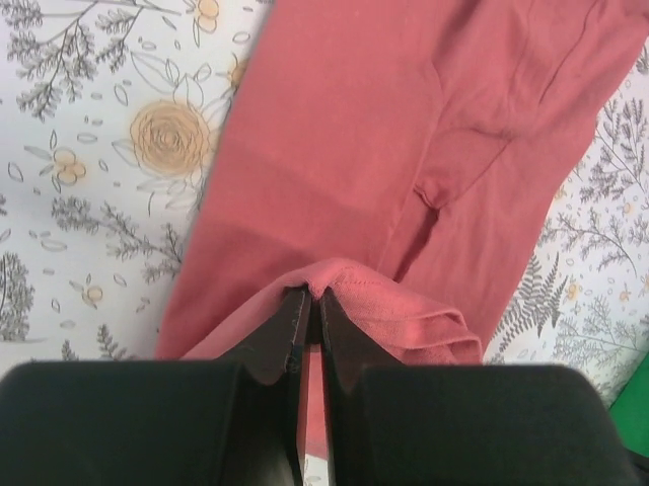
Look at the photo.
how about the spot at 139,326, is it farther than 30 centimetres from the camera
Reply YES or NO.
NO
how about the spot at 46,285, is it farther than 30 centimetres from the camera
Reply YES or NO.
NO
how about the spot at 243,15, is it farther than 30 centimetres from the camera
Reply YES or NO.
NO
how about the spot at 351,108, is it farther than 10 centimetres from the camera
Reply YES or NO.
YES
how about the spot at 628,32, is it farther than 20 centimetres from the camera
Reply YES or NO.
YES
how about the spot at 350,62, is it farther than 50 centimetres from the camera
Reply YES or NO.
NO
